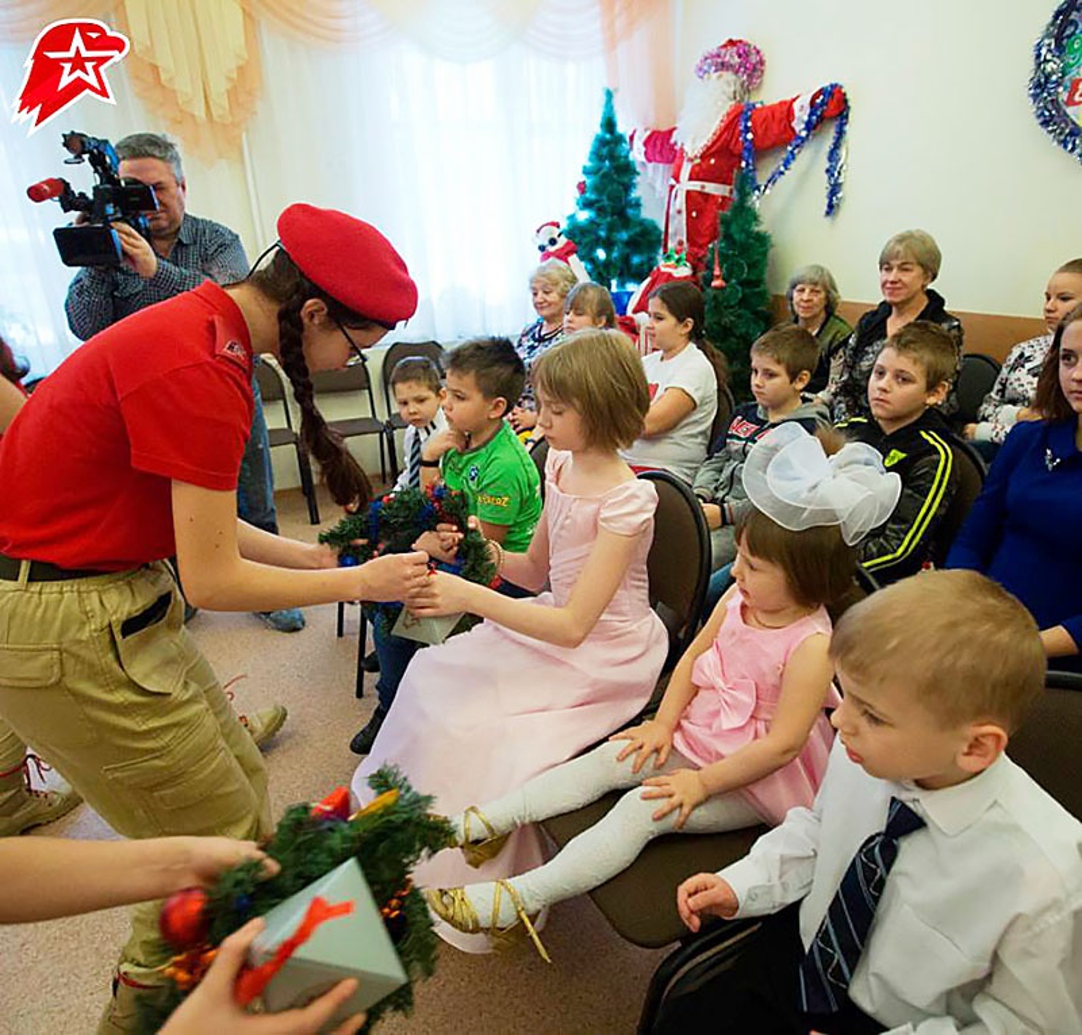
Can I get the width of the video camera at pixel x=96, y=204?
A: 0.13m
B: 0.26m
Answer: B: 0.26m
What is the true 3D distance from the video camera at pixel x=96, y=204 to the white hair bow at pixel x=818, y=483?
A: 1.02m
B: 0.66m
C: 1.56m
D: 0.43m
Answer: C: 1.56m
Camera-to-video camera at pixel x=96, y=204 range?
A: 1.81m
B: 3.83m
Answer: A: 1.81m
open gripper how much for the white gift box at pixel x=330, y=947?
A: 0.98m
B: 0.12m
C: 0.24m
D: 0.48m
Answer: B: 0.12m
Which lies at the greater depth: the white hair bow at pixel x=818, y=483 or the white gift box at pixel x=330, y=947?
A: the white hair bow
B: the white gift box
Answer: A: the white hair bow
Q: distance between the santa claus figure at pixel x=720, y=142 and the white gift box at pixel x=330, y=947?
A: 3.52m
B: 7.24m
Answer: A: 3.52m
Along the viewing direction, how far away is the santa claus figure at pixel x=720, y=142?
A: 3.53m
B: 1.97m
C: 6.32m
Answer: A: 3.53m
